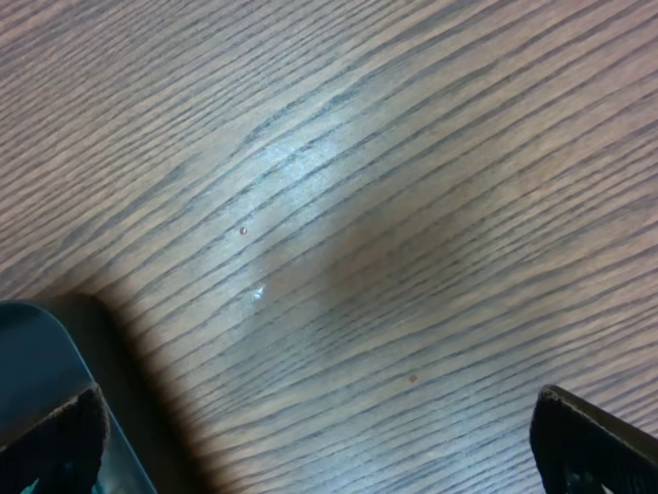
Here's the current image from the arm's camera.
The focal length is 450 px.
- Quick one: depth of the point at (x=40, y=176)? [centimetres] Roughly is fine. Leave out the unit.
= 21
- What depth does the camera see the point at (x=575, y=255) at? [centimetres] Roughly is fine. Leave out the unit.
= 21
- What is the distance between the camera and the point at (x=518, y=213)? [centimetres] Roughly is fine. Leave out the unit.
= 21
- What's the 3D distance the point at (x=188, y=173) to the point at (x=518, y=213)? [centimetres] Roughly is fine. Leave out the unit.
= 16
